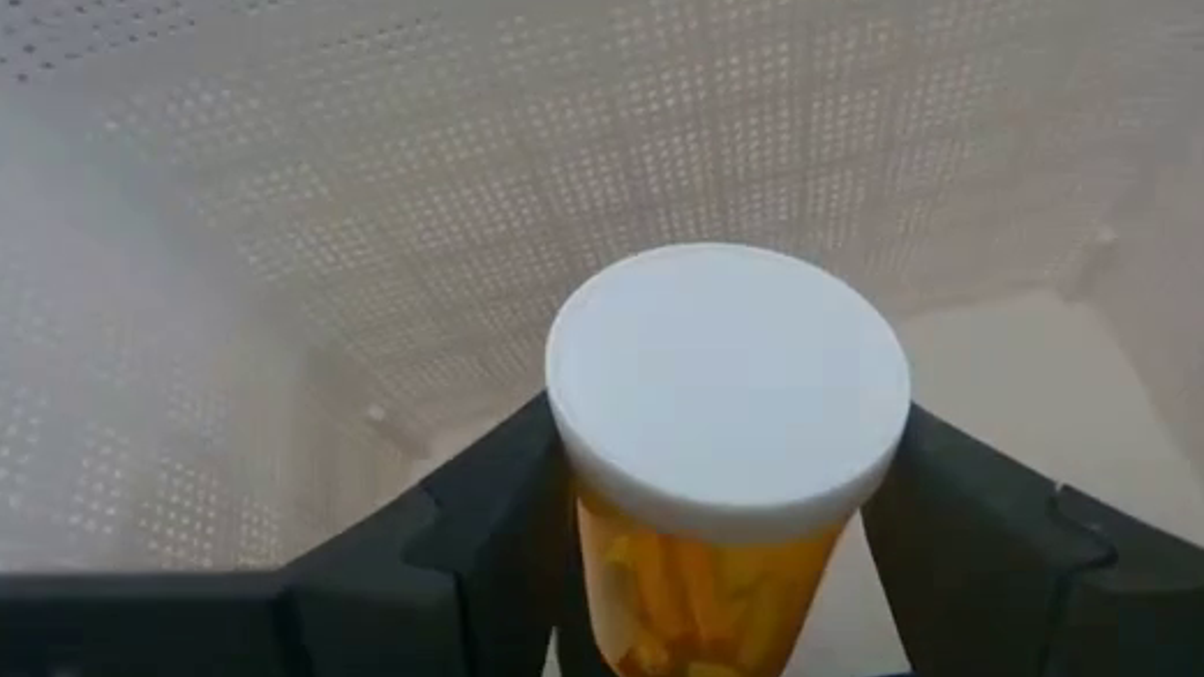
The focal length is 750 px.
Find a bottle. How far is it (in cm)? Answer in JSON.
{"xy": [726, 370], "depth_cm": 9.2}
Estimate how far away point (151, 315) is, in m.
0.171
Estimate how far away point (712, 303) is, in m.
0.100
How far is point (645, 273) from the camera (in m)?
0.104
